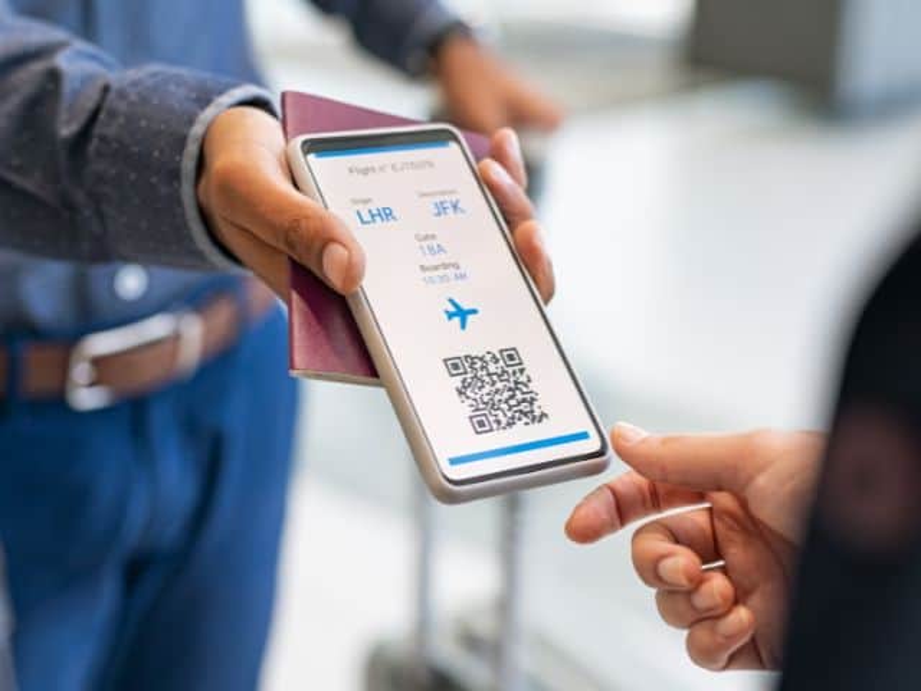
Query: From the camera, how far is the smartphone @ 452,315? Round it. Use a full sentence.
Result: Relative to the camera, the smartphone @ 452,315 sits at a depth of 34 inches.
Query: I'm trying to figure out if the belt buckle @ 125,343 or the white phone case @ 395,380 is closer to the camera. Which? Use a full sentence.
Result: Of the white phone case @ 395,380 and the belt buckle @ 125,343, the one nearer the lens is the white phone case.
Query: Range to the shirt cuff @ 193,172? Round it. Use a full sentence.
Result: Looking through the camera, the shirt cuff @ 193,172 is about 38 inches away.
